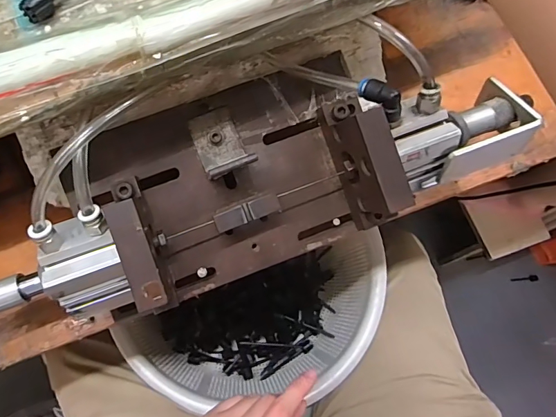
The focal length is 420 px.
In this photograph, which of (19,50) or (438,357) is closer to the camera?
(19,50)

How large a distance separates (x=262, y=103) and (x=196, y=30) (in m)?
0.107

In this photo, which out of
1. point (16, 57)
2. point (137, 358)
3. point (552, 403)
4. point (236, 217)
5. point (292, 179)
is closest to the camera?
point (16, 57)

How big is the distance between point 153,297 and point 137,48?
5.93 inches

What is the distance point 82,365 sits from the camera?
489 millimetres

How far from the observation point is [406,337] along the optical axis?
523 millimetres

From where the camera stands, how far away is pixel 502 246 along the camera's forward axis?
3.162 ft

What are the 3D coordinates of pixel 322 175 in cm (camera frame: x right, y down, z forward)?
(3.5, -2.7, 34.7)

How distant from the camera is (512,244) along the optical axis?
3.145 feet

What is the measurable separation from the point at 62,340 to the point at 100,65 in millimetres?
234

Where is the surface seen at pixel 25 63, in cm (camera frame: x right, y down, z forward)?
(-13.9, -8.0, 21.3)

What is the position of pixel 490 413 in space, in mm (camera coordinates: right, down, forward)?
(223, 218, 480)

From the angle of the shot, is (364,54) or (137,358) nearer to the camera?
(364,54)

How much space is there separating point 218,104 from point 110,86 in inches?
4.12

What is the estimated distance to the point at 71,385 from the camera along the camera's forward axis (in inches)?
19.07

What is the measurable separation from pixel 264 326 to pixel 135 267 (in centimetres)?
39.0

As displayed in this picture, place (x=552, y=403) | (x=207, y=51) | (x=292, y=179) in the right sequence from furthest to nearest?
(x=552, y=403) → (x=292, y=179) → (x=207, y=51)

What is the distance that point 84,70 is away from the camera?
225mm

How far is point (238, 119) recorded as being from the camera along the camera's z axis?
1.085 ft

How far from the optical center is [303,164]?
343 millimetres

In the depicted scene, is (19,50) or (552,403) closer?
(19,50)

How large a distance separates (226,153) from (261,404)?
0.208 metres

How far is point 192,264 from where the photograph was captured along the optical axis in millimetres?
330
